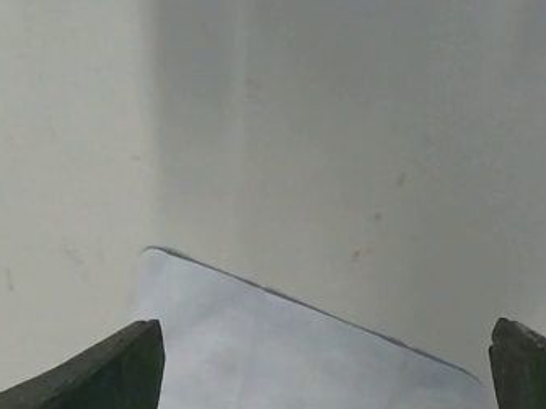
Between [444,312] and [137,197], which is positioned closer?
[444,312]

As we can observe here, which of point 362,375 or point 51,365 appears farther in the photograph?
point 51,365

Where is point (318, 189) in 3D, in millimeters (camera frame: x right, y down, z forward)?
(15, -5, 212)

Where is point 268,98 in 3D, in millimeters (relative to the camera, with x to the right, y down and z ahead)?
(-2, -35, 211)

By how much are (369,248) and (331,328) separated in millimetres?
34

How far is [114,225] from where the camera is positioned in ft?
0.818

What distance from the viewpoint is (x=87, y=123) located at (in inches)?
9.50

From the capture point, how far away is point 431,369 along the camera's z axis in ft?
0.699

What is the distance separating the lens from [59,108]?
0.244m

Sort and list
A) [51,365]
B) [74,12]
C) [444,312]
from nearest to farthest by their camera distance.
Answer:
[444,312]
[74,12]
[51,365]

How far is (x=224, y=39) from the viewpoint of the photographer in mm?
211

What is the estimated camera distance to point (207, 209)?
0.231 meters

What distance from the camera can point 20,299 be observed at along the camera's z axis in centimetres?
28.1

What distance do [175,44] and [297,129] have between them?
0.163 ft

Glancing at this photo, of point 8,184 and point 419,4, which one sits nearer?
point 419,4

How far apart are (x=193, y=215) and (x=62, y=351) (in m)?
0.097

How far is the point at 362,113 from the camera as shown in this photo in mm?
199

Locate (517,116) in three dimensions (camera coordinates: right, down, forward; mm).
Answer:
(70, -26, 181)

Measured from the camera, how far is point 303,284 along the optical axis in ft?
0.734

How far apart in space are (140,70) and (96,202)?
55 mm

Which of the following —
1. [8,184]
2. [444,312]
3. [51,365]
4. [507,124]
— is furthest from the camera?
[51,365]

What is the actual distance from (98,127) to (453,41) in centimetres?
12.9
